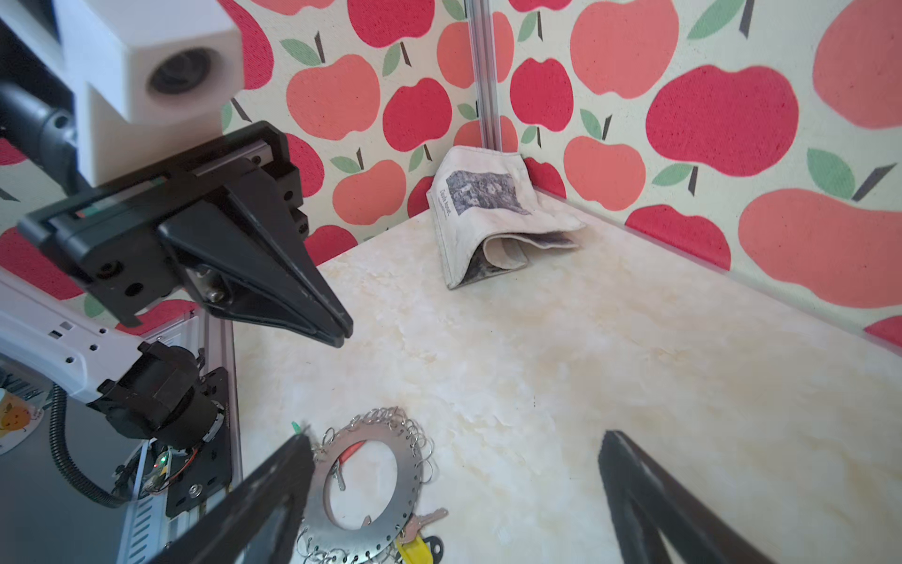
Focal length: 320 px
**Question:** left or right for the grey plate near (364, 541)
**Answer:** left

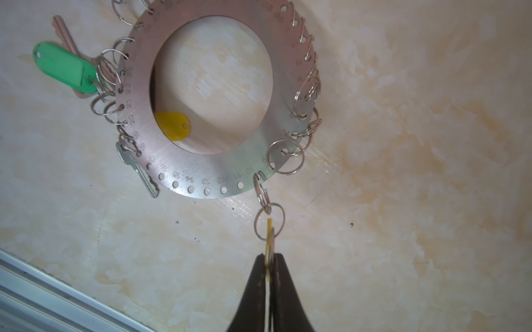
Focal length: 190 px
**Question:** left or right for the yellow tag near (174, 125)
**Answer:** left

